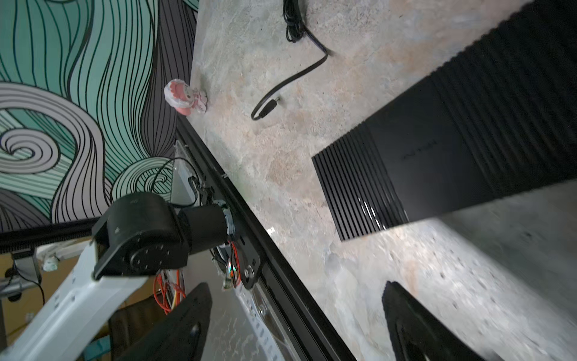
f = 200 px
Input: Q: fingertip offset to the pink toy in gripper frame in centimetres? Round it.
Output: Roughly 18 cm to the left, 5 cm up and 29 cm forward.
